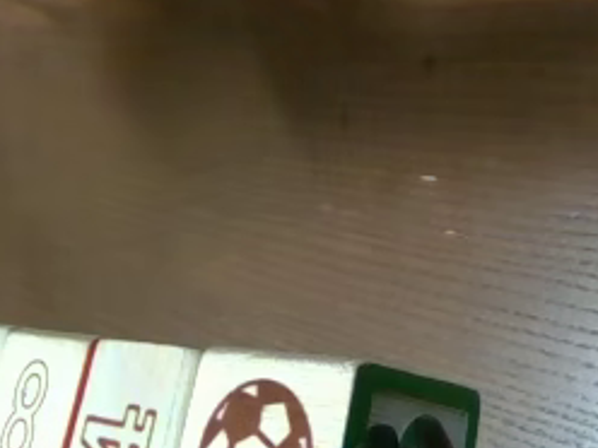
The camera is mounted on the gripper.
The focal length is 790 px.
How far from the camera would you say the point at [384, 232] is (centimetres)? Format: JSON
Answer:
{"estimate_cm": 25.1}
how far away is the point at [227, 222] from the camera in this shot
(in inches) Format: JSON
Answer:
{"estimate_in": 11.9}
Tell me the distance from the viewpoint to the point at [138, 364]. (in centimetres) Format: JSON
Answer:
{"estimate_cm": 14.7}
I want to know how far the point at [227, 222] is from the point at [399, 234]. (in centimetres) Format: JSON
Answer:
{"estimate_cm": 8.1}
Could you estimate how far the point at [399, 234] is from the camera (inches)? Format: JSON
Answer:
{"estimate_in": 9.7}
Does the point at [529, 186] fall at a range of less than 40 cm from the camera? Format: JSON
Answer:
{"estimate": true}
